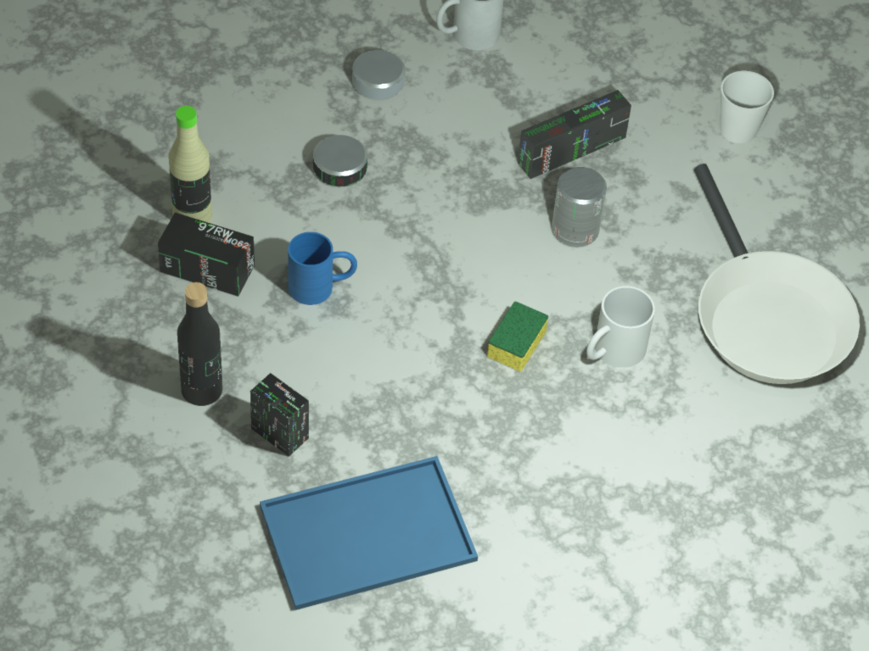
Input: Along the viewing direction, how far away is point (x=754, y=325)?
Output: 333 centimeters
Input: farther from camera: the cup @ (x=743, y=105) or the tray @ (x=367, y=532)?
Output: the cup
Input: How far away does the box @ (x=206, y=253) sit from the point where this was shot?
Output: 328 centimeters
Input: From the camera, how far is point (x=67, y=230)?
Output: 338 centimeters
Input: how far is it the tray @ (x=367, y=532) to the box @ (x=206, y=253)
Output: 50 centimeters
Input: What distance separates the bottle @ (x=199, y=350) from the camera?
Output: 309 centimeters
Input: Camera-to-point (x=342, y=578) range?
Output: 303 centimeters
